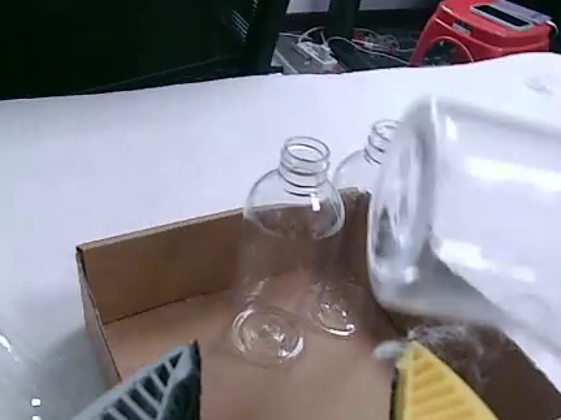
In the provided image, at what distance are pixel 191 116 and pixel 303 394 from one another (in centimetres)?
25.8

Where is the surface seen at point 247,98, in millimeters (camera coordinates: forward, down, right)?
(496, -94, -27)

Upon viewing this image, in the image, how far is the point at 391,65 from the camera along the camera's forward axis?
2099 mm

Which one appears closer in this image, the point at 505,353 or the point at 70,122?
the point at 505,353

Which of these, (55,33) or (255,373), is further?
(55,33)

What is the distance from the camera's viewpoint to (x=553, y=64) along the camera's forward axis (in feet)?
2.07

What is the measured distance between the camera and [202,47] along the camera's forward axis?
0.66m

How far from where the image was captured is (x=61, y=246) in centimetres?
33.3

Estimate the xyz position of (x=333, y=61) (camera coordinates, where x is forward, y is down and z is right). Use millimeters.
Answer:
(2089, -514, 184)

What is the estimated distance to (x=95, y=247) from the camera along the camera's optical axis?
0.26 metres

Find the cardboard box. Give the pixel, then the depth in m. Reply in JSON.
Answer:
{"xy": [132, 268], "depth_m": 0.281}

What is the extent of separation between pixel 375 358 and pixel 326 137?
0.21 metres

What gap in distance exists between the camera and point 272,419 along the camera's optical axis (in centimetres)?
26.7

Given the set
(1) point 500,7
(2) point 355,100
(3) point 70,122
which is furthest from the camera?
(1) point 500,7

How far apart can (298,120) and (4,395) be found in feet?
1.01

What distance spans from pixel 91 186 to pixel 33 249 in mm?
66

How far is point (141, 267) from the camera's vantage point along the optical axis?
28.4cm

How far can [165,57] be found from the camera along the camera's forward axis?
63.5cm
